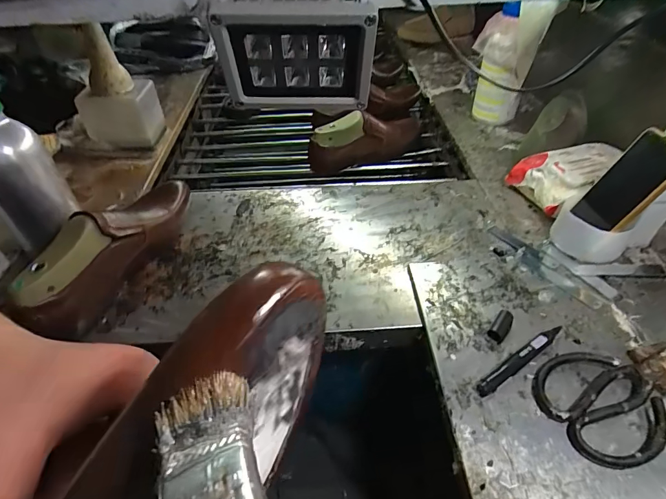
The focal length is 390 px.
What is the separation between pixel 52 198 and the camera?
503mm

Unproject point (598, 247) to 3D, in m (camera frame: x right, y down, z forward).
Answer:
(0.342, -0.002, 0.501)

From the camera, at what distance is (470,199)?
0.646 metres

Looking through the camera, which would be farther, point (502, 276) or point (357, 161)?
point (357, 161)

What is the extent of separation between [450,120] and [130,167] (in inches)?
26.23

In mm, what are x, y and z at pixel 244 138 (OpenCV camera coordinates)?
(-208, -263, 918)

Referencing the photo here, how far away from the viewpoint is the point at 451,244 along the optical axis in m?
0.557

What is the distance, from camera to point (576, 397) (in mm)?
384

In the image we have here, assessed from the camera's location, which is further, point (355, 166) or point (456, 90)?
point (456, 90)

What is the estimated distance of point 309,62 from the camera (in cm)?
30.2

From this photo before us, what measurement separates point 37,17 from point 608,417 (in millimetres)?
637

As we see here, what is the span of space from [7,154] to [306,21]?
42.5 centimetres

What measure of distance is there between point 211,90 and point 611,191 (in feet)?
3.351

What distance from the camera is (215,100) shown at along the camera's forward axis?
105.2cm

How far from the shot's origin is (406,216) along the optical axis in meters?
0.607

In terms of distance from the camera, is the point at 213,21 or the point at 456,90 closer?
the point at 213,21

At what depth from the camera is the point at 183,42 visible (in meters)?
1.202

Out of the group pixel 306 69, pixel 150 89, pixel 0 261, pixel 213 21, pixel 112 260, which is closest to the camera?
pixel 213 21

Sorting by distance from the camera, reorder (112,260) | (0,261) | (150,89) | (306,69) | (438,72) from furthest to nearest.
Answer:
(438,72), (150,89), (0,261), (112,260), (306,69)

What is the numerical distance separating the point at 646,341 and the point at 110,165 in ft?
2.915

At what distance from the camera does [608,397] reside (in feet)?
1.248

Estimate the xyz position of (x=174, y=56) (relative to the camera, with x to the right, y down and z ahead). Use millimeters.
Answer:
(-463, -566, 1141)

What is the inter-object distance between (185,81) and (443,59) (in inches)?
29.32
